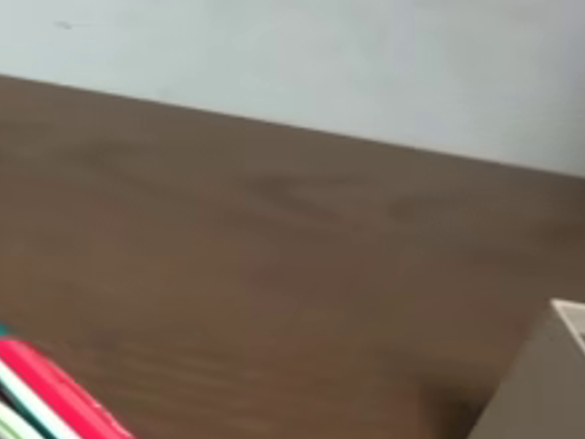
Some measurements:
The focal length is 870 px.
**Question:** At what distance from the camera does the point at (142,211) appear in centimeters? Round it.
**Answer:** 49 centimeters

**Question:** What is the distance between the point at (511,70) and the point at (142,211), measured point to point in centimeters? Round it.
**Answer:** 32 centimeters

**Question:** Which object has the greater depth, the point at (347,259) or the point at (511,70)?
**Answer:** the point at (511,70)

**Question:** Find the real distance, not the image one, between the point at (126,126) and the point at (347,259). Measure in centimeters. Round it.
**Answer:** 18 centimeters

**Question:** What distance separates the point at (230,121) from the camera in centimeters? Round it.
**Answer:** 64 centimeters

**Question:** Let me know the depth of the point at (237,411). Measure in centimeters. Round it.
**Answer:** 37 centimeters

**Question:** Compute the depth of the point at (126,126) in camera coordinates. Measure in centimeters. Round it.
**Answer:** 58 centimeters

